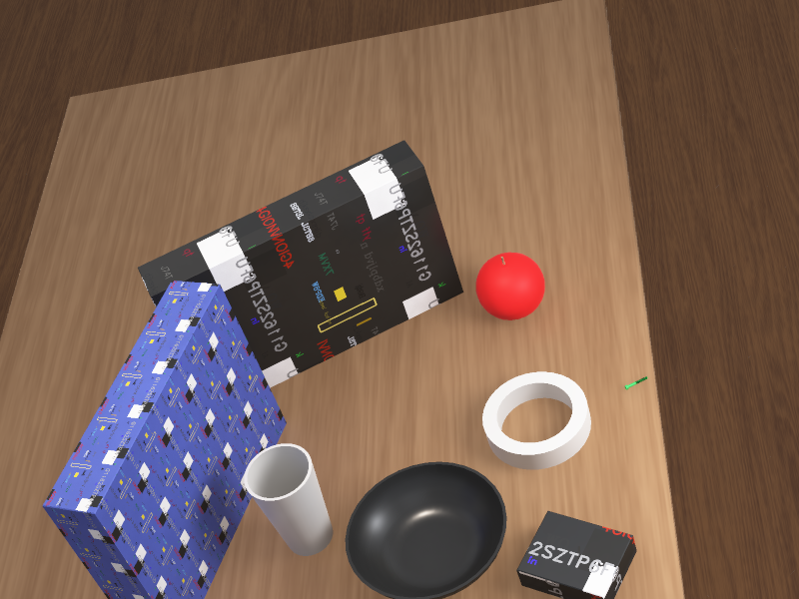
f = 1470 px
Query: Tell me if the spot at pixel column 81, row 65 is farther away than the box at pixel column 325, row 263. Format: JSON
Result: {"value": true}
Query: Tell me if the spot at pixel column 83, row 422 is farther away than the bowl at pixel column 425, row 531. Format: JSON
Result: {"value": true}
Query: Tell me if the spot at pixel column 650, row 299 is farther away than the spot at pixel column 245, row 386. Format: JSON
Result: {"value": true}
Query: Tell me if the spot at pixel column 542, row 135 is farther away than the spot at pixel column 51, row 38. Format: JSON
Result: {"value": false}
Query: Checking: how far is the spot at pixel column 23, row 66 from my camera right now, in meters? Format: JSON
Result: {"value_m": 3.86}
